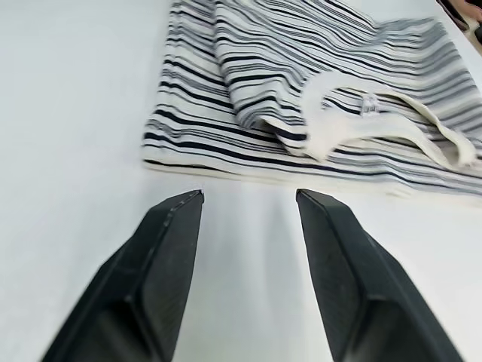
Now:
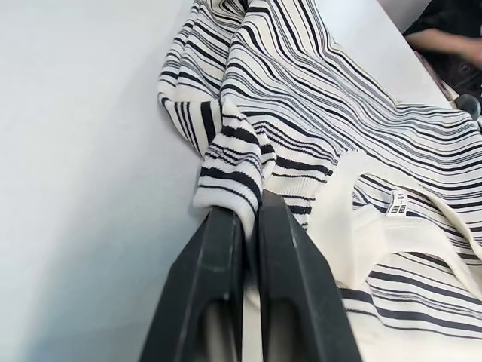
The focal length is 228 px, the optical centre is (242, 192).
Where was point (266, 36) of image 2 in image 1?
out of view
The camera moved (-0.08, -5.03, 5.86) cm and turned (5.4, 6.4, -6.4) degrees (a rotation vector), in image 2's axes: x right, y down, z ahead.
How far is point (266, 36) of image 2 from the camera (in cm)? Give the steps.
Match in image 1: out of view, so can't triangulate
Depth ~ 16.7 cm
